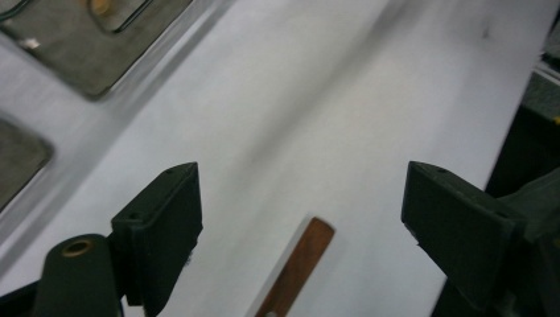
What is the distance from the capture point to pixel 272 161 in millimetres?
188

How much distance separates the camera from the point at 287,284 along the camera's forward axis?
0.163 meters

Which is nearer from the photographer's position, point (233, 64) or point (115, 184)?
point (115, 184)

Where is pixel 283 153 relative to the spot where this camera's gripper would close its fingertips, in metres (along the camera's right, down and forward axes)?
(-0.007, -0.011, 0.077)

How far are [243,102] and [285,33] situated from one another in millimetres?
64

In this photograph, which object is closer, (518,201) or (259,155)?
(259,155)

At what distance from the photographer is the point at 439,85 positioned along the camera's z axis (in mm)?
216

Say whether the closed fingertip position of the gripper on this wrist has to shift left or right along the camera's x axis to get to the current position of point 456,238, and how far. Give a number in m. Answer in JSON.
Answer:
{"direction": "right", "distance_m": 0.037}

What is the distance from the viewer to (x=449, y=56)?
22.4cm

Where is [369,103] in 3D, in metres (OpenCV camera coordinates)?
(0.064, -0.040, 0.206)

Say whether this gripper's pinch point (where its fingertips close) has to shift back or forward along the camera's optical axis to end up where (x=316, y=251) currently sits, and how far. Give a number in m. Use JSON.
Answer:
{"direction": "forward", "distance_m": 0.055}

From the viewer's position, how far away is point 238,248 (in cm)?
17.3

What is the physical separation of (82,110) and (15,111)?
3.9 centimetres

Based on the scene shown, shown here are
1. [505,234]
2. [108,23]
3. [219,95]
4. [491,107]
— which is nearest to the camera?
[505,234]

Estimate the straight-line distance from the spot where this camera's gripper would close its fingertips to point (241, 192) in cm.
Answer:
7.7

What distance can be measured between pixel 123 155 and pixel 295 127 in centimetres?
11.1

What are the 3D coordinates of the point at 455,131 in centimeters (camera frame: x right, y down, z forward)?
(12.8, -2.0, 20.8)

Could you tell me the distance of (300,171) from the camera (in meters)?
0.189

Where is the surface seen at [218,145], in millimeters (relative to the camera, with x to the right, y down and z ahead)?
(-40, -8, 187)

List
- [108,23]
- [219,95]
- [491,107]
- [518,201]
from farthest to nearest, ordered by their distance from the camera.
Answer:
[518,201] > [491,107] > [219,95] > [108,23]

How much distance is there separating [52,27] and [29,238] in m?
0.117

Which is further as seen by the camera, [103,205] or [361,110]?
[361,110]

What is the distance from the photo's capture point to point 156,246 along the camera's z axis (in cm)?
6.7

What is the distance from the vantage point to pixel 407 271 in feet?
0.593

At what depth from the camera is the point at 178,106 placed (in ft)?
0.625

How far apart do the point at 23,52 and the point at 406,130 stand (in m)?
0.264

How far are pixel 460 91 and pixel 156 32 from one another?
22.5 cm
